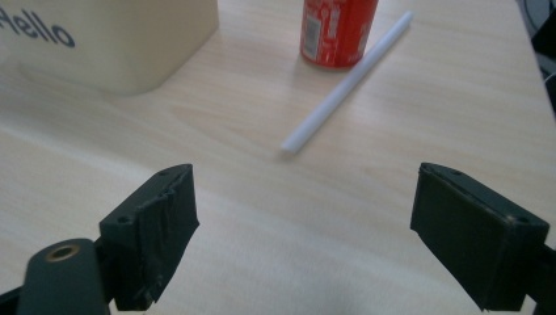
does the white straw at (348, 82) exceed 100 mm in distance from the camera Yes
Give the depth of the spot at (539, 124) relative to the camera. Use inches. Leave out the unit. 9
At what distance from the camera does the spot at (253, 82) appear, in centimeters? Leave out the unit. 24
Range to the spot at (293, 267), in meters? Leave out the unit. 0.15
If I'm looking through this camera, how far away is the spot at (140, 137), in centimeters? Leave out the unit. 20
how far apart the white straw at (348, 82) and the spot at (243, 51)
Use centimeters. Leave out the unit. 10
